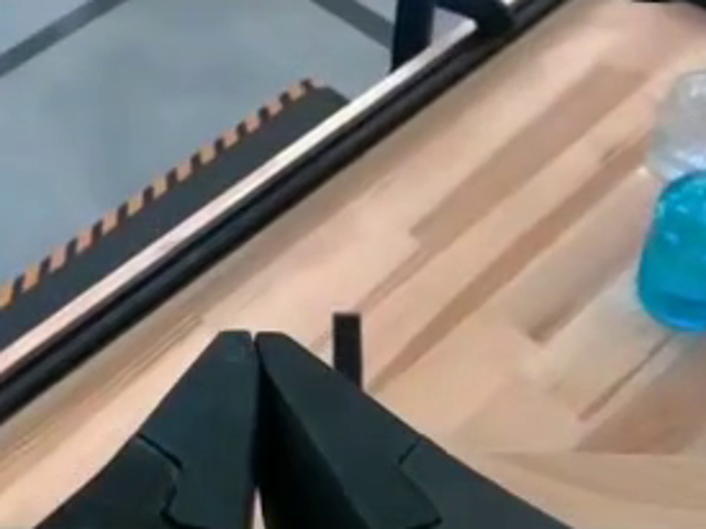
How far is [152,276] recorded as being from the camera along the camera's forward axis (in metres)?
0.548

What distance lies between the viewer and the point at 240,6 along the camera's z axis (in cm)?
205.2

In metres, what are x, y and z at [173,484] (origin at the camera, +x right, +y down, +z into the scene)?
(-0.014, 0.017, 0.065)

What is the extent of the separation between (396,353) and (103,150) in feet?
4.594

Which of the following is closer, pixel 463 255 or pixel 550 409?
pixel 550 409

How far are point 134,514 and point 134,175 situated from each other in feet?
5.723

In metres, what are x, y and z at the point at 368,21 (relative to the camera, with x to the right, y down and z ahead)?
(0.031, -0.584, 2.023)

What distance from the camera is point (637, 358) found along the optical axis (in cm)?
53.9

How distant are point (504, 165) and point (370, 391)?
204 mm

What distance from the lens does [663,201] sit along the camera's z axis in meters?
0.507

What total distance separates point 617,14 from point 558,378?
34.1 centimetres

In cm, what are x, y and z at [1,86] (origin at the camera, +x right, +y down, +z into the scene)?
(-84.7, -43.2, 188.0)

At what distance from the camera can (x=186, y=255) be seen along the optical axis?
0.560 metres

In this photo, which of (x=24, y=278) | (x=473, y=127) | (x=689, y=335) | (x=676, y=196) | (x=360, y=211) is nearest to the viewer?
(x=676, y=196)

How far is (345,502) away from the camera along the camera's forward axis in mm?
68

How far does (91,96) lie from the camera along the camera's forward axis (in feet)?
6.128

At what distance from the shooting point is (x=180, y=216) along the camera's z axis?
1669mm

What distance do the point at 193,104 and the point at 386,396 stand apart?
146.1 cm

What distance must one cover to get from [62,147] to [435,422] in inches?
58.46

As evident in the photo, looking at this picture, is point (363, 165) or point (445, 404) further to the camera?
point (363, 165)

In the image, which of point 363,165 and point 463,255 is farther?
point 363,165

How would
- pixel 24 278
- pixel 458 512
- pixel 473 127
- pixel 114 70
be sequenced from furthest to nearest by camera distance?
pixel 114 70, pixel 24 278, pixel 473 127, pixel 458 512

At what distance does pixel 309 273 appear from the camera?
1.860ft
